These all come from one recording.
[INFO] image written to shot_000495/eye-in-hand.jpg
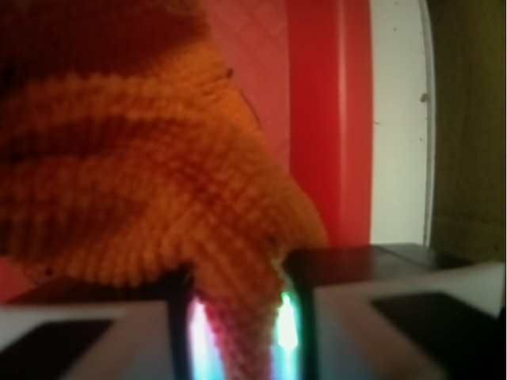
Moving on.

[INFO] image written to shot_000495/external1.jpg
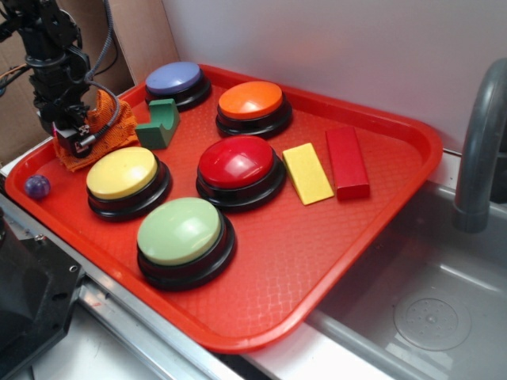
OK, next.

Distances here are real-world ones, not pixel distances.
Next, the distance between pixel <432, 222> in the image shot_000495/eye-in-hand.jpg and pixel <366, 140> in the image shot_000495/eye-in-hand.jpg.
61 millimetres.
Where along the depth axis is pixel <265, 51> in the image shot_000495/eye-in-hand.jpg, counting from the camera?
77 millimetres.
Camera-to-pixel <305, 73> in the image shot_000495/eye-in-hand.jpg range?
75 millimetres.
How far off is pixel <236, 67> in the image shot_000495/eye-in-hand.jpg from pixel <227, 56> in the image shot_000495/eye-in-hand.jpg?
4 millimetres.
